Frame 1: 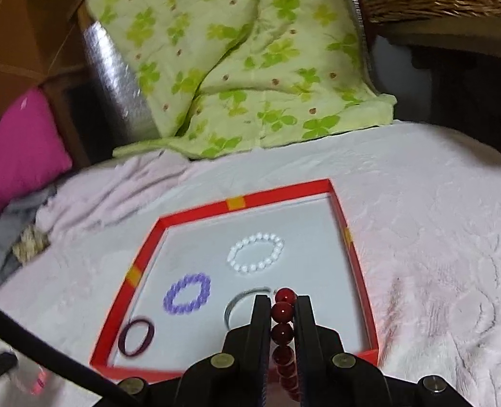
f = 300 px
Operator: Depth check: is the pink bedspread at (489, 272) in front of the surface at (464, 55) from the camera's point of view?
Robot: yes
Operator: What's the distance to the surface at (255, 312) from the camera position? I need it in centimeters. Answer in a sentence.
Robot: It's about 10.5 cm away.
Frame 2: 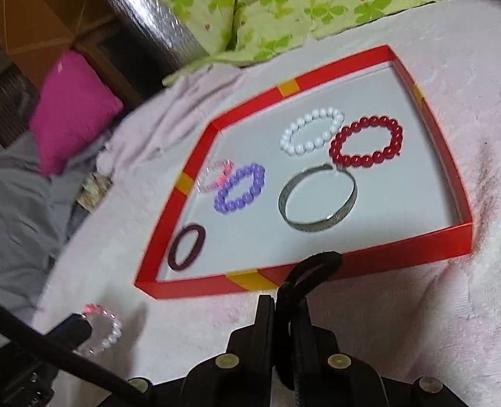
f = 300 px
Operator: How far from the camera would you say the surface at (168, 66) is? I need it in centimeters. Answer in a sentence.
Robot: It's 108.4 cm away.
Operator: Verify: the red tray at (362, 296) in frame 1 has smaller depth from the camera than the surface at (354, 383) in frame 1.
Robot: no
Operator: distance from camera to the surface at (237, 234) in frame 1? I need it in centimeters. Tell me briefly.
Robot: Looks like 38.8 cm.
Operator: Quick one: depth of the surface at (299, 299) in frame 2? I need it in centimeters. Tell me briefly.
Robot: About 11.0 cm.
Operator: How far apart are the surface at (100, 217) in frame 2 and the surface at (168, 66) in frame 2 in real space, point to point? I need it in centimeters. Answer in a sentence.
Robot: My estimate is 75.8 cm.
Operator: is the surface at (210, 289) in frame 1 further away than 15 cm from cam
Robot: yes
